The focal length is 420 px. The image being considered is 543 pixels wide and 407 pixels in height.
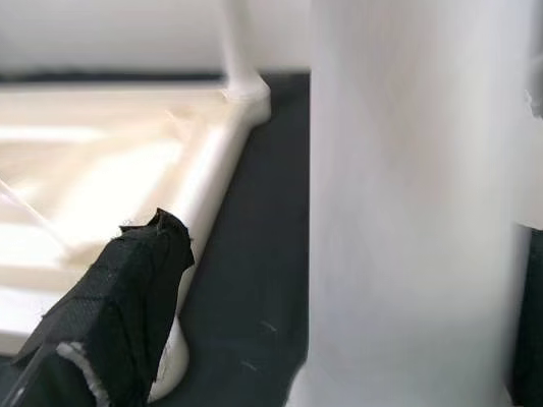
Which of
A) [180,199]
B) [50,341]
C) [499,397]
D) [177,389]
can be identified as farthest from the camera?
[180,199]

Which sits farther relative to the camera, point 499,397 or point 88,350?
point 499,397

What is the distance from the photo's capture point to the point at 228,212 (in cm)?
37.8

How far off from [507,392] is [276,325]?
21.2 cm

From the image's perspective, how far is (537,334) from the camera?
0.072m

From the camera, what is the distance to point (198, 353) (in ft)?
0.916

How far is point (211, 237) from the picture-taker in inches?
14.14

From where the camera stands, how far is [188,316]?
0.994ft

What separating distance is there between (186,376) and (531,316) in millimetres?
237

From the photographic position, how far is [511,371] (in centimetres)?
7.8

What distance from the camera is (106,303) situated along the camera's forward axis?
0.066 m

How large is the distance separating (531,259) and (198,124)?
443mm

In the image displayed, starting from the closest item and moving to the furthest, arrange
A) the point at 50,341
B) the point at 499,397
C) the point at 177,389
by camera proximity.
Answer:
the point at 50,341, the point at 499,397, the point at 177,389

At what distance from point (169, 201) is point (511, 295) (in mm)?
347

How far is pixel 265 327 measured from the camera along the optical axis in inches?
11.19

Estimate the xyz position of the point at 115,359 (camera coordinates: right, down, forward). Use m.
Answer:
(-0.025, 0.025, 0.067)

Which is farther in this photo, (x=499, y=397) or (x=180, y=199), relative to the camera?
(x=180, y=199)

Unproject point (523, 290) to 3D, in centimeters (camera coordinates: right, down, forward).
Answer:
(4.7, 1.6, 7.6)

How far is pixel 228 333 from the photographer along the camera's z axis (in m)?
0.286

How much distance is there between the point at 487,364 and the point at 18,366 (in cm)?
7.3

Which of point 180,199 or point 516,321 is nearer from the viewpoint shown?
point 516,321

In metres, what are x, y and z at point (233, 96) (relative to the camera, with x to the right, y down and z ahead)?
(-0.047, -0.135, 0.518)

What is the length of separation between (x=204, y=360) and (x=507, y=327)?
0.745ft
